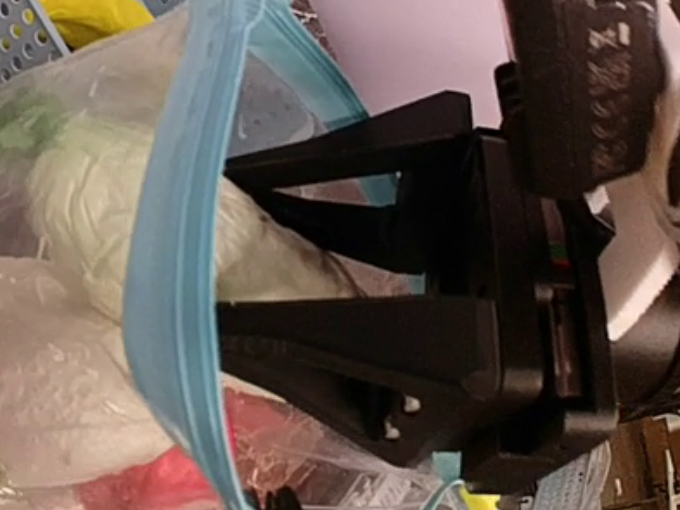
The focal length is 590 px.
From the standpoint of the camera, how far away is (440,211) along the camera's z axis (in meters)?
0.171

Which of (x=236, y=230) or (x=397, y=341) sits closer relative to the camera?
(x=397, y=341)

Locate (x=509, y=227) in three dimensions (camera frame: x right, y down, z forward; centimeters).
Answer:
(3.9, -0.6, 13.4)

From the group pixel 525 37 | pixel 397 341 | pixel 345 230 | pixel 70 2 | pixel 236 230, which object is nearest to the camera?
pixel 525 37

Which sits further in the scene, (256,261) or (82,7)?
(82,7)

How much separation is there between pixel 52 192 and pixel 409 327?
0.083 metres

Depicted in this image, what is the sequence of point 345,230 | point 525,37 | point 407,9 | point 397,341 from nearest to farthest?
1. point 525,37
2. point 397,341
3. point 345,230
4. point 407,9

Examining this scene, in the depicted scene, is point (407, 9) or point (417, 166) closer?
point (417, 166)

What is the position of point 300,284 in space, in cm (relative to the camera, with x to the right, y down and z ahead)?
(-1.1, 0.8, 16.1)

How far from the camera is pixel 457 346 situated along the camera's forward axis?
0.385 ft

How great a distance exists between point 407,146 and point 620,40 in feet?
0.271

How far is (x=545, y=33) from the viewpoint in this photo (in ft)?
0.245

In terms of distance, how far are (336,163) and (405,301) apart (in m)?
0.050

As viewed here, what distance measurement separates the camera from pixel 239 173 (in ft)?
0.528

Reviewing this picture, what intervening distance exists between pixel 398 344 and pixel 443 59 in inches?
28.65

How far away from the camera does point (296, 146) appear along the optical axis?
162mm

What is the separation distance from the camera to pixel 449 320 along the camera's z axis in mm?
120

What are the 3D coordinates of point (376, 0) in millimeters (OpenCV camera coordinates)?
(59, -357, 788)

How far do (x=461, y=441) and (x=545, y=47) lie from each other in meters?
0.097

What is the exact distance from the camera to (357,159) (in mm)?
156

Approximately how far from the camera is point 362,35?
2.664ft

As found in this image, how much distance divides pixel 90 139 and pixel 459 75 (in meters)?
0.723

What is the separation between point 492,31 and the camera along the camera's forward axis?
2.428ft
